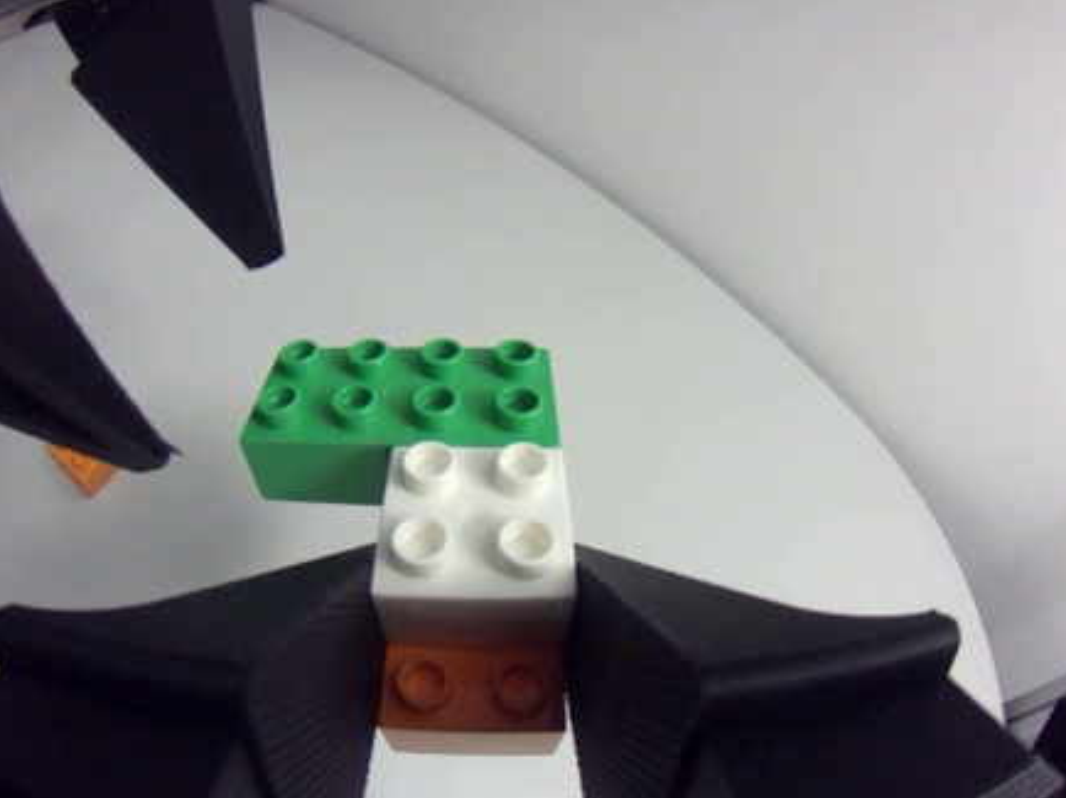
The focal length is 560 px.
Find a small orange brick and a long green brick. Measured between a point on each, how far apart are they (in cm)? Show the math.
Small orange brick: at (87, 472), depth ≈ 21.7 cm
Long green brick: at (406, 416), depth ≈ 11.1 cm
Gap in the image plane ≈ 17.5 cm
Depth gap = 21.7 - 11.1 = 10.6 cm
Distance = sqrt(gap in the image plane^2 + depth gap^2) = sqrt(17.5^2 + 10.6^2) = 20.5 cm
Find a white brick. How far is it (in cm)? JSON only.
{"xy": [480, 521], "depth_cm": 9.2}
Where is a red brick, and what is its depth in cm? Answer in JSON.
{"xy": [472, 693], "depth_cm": 8.6}
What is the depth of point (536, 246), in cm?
49.1
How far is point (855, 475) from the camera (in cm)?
48.3
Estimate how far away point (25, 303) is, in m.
0.052
